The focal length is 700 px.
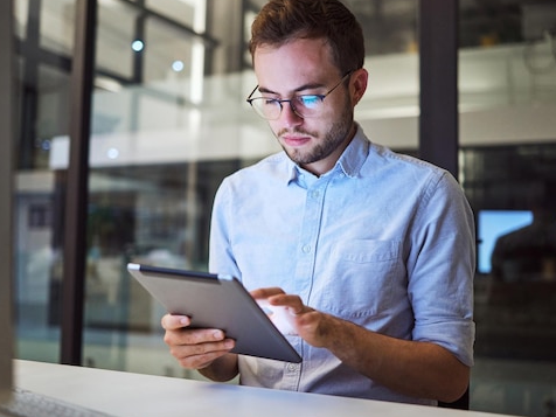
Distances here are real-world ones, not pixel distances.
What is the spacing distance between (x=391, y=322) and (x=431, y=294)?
0.11m

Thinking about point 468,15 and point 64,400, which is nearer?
point 64,400

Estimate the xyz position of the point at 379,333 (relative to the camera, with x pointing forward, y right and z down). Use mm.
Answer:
(1283, 186, 229)

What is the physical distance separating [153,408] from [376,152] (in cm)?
79

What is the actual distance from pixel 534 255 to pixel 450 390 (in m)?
1.15

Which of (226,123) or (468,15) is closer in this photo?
(468,15)

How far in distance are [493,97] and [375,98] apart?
39 cm

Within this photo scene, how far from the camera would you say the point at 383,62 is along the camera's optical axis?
2623mm

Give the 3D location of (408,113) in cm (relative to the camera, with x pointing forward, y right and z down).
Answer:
(235, 44, -32)

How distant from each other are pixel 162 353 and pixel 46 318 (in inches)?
26.4

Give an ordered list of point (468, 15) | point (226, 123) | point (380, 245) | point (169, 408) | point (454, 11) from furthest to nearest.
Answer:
point (226, 123) > point (468, 15) > point (454, 11) > point (380, 245) > point (169, 408)

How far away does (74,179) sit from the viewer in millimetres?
2649

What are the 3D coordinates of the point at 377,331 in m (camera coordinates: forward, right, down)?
(1.38, 0.20, 0.24)

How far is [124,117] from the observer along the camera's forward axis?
3.16 metres

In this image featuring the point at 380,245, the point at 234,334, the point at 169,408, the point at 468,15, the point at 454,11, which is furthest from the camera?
the point at 468,15

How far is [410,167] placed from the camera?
1452 millimetres

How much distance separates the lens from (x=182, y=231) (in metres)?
3.04

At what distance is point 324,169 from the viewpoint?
5.00ft

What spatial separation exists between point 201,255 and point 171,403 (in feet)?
6.74

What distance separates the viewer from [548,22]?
2.44 m

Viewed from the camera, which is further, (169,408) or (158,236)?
(158,236)

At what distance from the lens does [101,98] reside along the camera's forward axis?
3.11 meters

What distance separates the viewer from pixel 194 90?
311 cm
